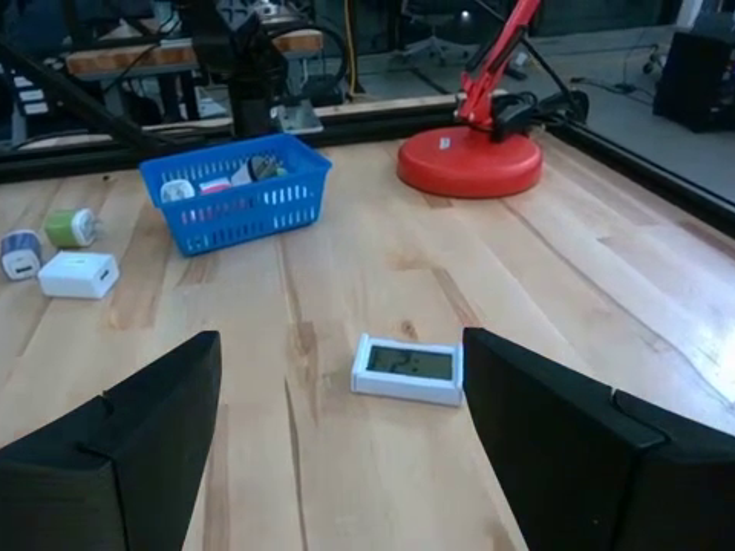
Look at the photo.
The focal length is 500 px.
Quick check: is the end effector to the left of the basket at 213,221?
no

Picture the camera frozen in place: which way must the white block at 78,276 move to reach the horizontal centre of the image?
right

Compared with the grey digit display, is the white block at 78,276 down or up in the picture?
up

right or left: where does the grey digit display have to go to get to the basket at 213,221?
left

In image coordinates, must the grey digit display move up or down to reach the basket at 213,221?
up

